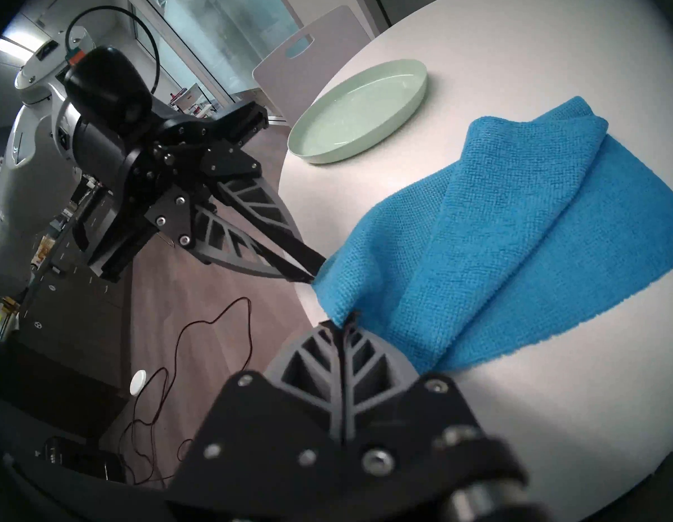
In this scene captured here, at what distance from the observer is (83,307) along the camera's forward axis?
1785mm

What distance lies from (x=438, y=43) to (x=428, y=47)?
16 millimetres

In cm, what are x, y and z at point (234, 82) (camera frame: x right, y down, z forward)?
(-123.7, -215.8, 302.0)

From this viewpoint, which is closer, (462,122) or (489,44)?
(462,122)

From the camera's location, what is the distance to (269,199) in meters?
0.17

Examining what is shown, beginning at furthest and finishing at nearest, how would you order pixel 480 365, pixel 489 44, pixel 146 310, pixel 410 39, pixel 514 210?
pixel 146 310, pixel 410 39, pixel 489 44, pixel 514 210, pixel 480 365

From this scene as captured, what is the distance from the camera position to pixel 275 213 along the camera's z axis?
0.549ft

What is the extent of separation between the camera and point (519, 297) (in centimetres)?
12.6

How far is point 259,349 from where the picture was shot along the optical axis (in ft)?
4.12

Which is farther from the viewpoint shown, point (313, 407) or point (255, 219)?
point (255, 219)

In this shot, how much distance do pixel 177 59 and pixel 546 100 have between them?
16.076 ft

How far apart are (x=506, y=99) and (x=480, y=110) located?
0.02m

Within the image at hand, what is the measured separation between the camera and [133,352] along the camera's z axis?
1868 millimetres

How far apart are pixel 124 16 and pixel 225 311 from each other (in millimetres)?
5435

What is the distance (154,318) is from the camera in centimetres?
196.2

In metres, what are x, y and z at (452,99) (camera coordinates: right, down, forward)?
(0.113, -0.157, 0.245)

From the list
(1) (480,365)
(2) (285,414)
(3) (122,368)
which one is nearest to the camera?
(2) (285,414)

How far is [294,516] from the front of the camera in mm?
40

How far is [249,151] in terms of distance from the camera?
294.5 cm

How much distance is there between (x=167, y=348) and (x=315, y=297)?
1895 mm

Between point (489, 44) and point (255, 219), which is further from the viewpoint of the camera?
point (489, 44)

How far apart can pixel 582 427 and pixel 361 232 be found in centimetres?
13.8

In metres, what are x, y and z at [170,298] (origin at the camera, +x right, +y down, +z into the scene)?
(-1.264, 0.288, 1.996)
